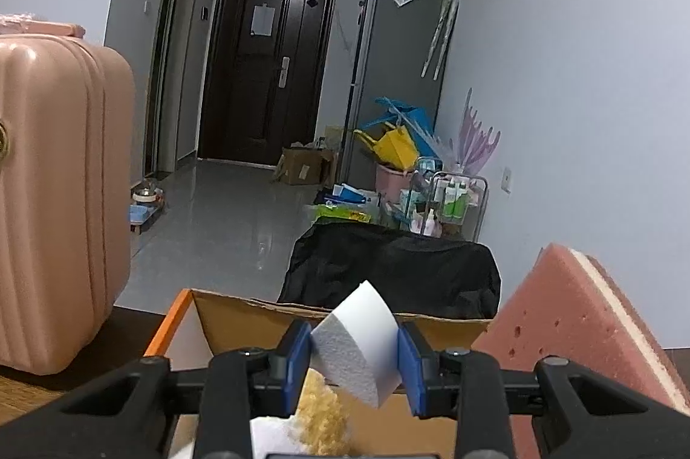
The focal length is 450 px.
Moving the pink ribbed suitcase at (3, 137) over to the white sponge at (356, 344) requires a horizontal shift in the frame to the right.
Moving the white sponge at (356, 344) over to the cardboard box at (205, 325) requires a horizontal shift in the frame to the left.
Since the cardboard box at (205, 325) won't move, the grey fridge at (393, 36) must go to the left in the image to meet it.
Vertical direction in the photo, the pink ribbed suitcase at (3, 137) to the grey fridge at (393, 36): up.
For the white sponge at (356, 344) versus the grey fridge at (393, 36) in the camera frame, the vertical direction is down.
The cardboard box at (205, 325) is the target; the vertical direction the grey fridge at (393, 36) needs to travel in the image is down.
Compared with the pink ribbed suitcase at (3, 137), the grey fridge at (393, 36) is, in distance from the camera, farther.
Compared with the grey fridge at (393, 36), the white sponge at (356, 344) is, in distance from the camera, closer.
